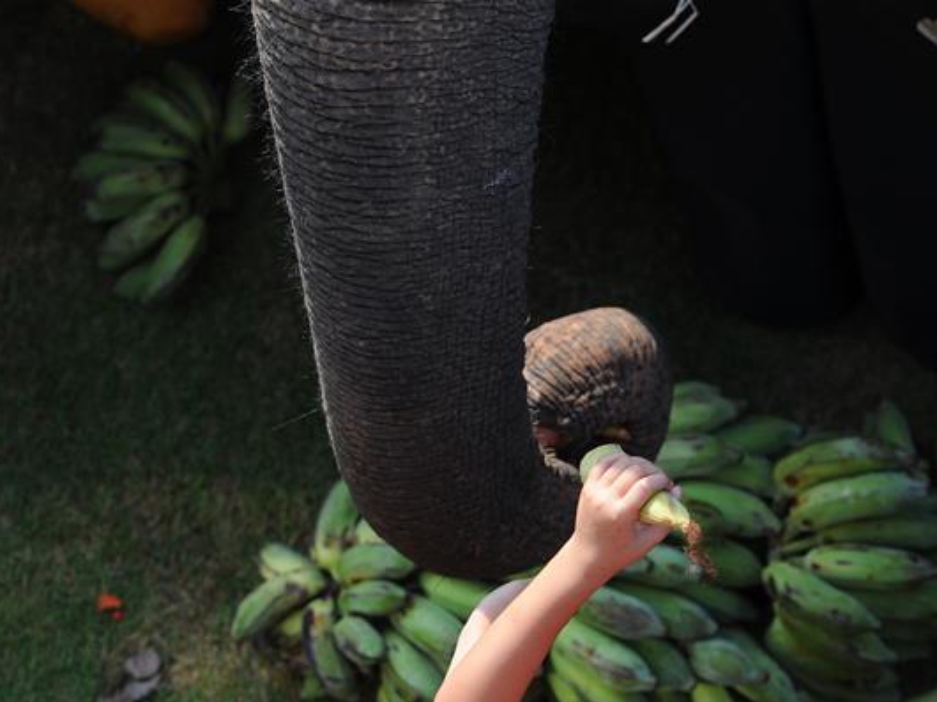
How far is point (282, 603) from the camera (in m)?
3.92
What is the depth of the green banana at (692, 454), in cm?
375.6
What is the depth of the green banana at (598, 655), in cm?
361.5
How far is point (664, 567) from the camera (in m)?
3.67
